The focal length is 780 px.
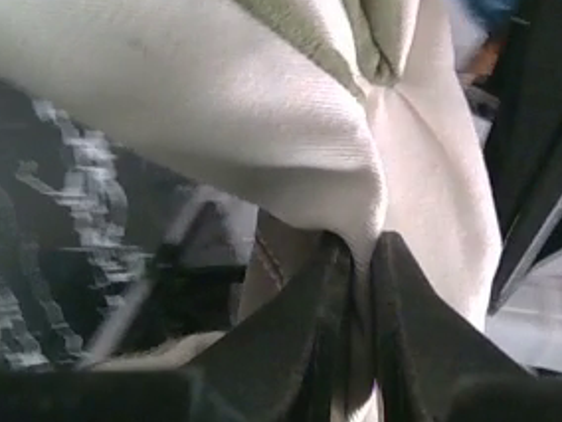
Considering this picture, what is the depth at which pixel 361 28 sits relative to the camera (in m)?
0.14

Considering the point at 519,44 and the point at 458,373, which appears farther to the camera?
the point at 519,44

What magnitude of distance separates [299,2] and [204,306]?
473mm

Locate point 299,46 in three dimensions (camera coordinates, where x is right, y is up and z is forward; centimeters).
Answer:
(0.3, 2.8, 13.3)

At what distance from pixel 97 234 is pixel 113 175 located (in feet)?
0.15

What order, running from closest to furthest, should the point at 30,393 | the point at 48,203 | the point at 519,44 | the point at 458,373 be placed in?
the point at 30,393
the point at 458,373
the point at 519,44
the point at 48,203

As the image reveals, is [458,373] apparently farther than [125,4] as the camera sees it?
No

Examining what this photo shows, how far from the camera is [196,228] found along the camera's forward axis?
0.64 m

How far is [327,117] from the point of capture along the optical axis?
13.7cm

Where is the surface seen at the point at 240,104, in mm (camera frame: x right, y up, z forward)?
(-7, 18, 134)

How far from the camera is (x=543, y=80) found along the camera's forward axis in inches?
8.79

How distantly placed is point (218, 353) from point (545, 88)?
16.7 cm

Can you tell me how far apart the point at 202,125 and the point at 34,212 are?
14.55 inches

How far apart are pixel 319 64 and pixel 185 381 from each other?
0.10 metres

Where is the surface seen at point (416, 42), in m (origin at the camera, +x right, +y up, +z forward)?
(0.027, 0.033, 0.148)

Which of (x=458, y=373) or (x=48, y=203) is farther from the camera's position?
(x=48, y=203)

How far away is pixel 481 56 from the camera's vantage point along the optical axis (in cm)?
74.1

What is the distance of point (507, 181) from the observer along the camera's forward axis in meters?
0.22

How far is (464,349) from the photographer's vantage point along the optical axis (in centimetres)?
8.7

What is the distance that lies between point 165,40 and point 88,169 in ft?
1.36

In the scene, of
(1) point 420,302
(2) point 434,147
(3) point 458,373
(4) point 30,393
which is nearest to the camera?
(4) point 30,393

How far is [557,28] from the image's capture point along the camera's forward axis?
0.730 feet

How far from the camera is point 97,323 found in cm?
52.7
